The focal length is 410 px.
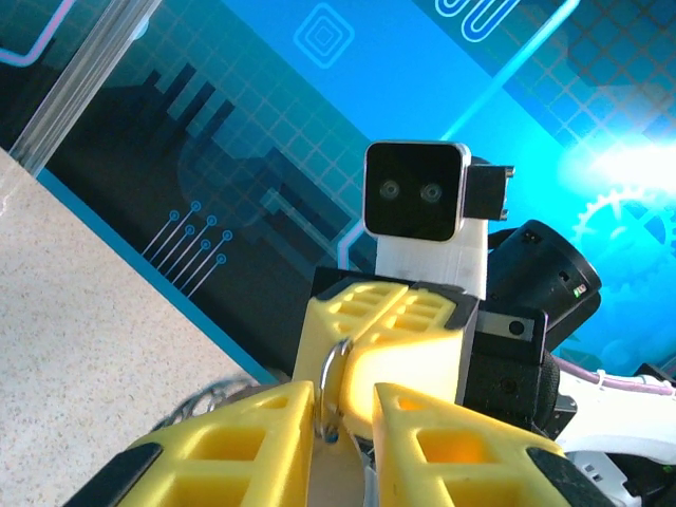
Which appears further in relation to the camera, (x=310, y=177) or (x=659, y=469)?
(x=310, y=177)

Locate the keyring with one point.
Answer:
[331, 386]

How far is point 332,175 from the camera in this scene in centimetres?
66.6

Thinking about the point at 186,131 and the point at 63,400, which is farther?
the point at 186,131

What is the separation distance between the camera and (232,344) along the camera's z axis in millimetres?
723

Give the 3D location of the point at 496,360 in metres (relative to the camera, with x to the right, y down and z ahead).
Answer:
(0.064, 0.044, 0.165)

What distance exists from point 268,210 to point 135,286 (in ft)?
0.78

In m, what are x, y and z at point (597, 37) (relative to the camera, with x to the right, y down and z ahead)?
(0.374, -0.310, 0.586)

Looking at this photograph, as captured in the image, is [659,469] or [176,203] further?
[176,203]

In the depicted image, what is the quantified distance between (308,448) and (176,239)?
688 mm

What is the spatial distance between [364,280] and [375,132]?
51.8 cm

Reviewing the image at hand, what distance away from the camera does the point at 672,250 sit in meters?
0.63

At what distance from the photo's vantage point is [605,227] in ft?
2.07

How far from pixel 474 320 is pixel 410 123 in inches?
21.65

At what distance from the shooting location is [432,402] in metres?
0.08

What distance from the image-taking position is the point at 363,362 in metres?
0.10

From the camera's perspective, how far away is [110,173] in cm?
70.9

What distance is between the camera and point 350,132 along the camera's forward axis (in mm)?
651
